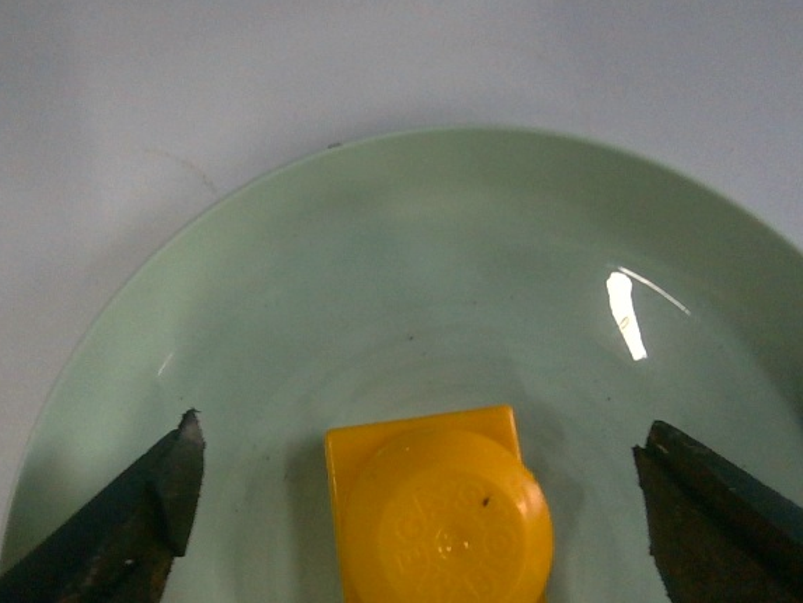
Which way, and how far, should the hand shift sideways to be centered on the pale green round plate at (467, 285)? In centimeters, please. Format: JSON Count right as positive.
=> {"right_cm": 1.5}
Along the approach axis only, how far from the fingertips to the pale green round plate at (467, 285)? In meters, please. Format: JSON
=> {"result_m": 0.042}
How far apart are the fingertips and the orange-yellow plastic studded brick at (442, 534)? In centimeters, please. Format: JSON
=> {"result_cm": 1.9}
